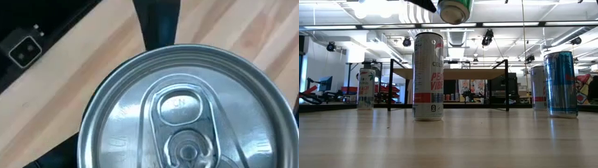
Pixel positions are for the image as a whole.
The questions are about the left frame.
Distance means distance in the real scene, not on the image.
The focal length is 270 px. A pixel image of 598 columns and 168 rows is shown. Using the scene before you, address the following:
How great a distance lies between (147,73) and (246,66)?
0.028 m

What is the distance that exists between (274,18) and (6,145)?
48.1cm

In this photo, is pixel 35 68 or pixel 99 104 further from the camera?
pixel 35 68

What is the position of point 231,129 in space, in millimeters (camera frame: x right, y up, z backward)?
(23, -13, -74)

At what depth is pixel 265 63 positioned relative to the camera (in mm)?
429

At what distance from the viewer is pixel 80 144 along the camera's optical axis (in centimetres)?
7.3

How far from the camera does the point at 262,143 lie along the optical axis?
0.238ft

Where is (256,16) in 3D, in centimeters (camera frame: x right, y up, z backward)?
(18.9, 11.9, -47.1)

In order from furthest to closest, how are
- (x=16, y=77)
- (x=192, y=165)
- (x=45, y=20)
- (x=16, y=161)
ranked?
(x=45, y=20)
(x=16, y=77)
(x=16, y=161)
(x=192, y=165)

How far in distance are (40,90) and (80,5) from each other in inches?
7.12

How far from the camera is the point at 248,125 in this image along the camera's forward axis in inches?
2.90

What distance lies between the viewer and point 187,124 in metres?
0.075

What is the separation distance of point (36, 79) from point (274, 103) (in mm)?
424

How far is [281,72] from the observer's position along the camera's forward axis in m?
0.421

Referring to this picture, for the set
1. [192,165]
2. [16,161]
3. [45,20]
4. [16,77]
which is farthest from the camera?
[45,20]

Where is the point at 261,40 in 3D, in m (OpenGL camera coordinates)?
(0.189, 0.073, -0.448)

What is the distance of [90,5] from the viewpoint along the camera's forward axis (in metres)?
0.499

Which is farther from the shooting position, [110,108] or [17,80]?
[17,80]

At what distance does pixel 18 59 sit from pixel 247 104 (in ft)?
1.373

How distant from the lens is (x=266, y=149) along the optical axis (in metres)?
0.072

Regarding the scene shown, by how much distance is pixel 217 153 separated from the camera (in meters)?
0.073

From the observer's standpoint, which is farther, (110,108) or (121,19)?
(121,19)

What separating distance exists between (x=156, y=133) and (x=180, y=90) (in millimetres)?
14
